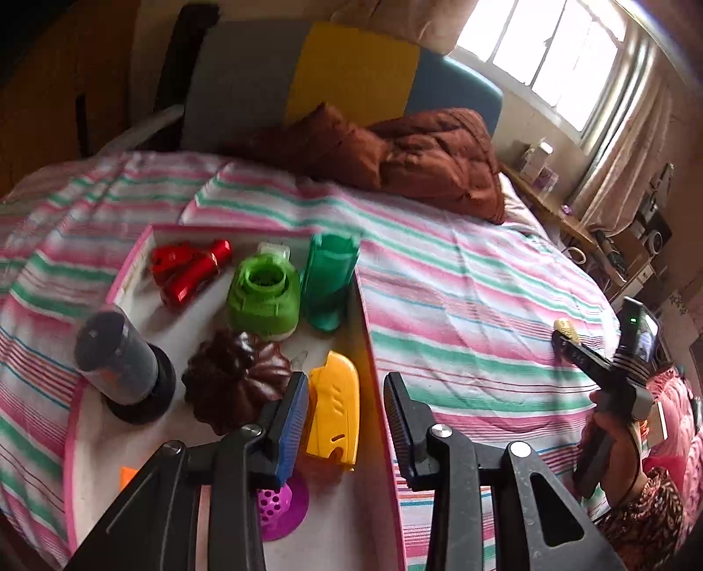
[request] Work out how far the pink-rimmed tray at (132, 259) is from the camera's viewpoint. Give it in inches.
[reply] 6.5
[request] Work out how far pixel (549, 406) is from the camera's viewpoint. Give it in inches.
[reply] 8.9
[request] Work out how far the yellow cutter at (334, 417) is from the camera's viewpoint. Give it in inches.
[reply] 5.5
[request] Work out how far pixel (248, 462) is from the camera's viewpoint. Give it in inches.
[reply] 2.6
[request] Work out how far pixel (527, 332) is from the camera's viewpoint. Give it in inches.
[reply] 11.6
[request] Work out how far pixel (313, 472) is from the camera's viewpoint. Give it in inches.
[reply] 5.5
